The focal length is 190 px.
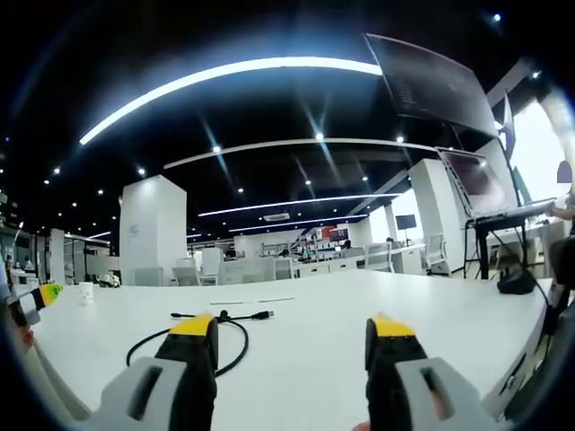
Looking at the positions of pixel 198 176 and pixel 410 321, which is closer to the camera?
pixel 410 321

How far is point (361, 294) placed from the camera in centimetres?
47.7

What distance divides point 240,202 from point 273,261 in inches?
154.64

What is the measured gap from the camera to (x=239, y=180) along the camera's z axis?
3868mm

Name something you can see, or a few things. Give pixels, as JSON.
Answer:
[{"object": "thin black charging cable", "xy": [247, 343]}, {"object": "stand", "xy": [501, 218]}]

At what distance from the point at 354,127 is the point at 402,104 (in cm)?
277.0

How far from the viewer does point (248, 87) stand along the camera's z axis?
176.2 cm

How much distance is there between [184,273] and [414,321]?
2776mm

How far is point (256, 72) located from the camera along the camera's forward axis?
155.3 centimetres

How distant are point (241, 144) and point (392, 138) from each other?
2.75 metres

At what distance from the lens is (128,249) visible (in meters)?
2.35

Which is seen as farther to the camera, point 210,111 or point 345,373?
point 210,111

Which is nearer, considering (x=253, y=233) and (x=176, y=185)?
(x=176, y=185)

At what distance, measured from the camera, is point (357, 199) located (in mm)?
5282

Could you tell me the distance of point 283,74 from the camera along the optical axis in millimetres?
1645

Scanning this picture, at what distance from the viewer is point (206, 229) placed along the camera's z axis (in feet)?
16.93

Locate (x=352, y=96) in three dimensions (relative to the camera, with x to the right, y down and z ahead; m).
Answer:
(0.853, -1.811, 2.013)

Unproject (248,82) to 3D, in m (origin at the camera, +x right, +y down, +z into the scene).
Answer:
(-0.486, -1.718, 1.679)
